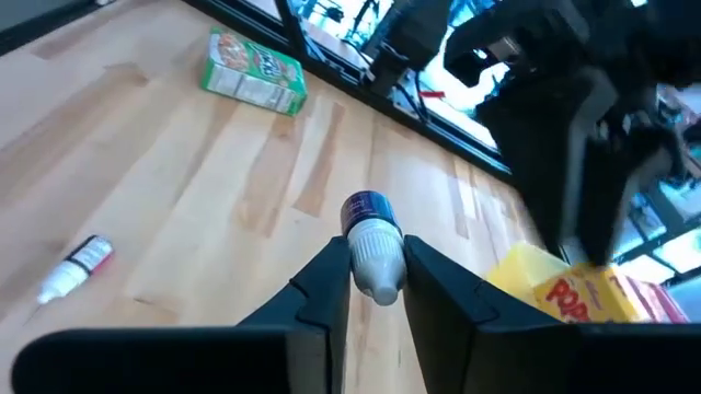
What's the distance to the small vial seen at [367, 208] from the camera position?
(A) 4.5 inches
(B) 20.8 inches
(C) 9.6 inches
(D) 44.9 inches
(A)
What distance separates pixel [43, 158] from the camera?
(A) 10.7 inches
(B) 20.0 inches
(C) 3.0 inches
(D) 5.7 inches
(A)
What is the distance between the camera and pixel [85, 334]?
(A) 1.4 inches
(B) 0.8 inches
(A)
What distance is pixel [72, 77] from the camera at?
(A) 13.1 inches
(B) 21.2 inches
(A)
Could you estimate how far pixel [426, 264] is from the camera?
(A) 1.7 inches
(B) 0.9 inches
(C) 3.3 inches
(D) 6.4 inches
(C)
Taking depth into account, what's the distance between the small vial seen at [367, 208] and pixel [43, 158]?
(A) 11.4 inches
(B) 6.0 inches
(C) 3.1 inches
(A)
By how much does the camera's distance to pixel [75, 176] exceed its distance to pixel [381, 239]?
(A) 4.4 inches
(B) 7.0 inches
(B)
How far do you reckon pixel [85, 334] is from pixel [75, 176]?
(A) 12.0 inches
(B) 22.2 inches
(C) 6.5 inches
(A)
